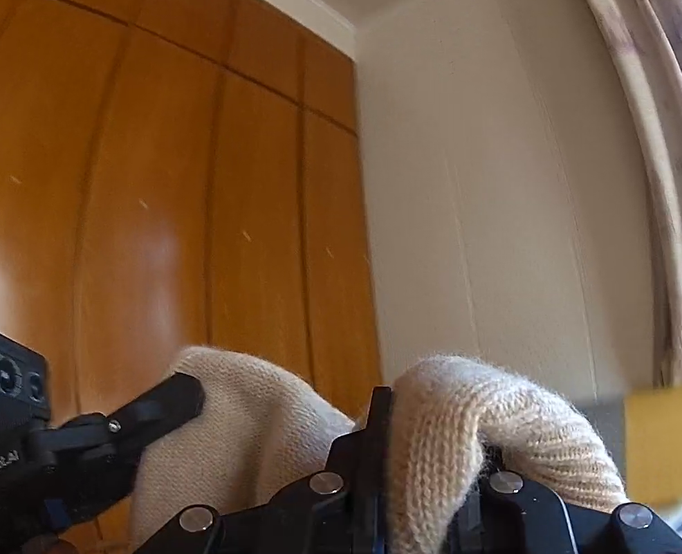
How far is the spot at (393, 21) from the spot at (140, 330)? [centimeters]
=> 174.9 cm
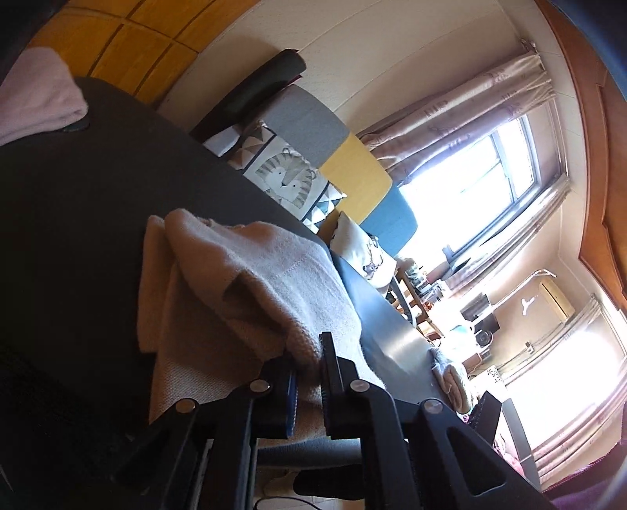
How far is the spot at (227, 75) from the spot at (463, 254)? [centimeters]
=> 229.8 cm
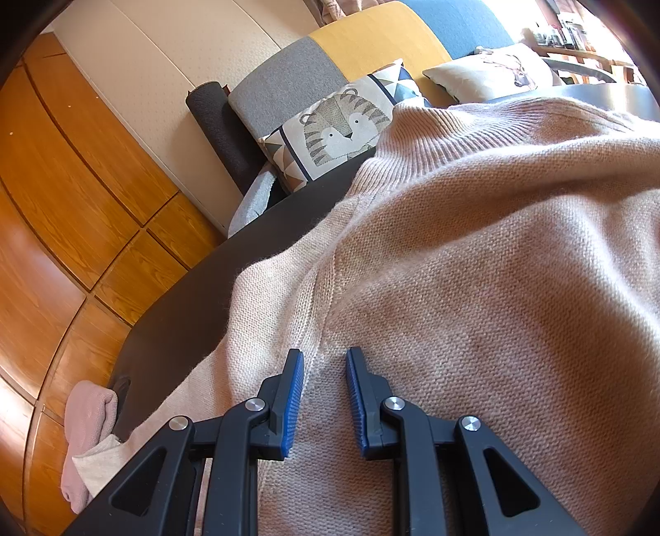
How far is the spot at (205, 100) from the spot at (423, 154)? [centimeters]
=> 98.8 cm
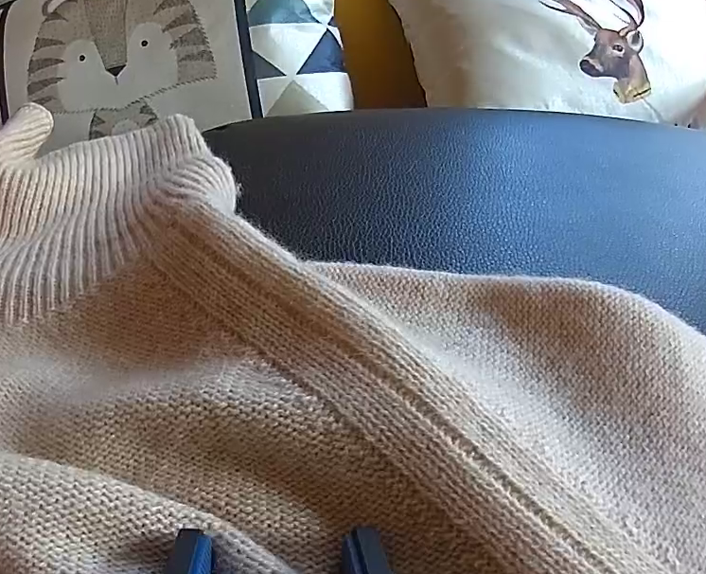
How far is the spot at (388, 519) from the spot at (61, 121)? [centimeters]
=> 70.3 cm
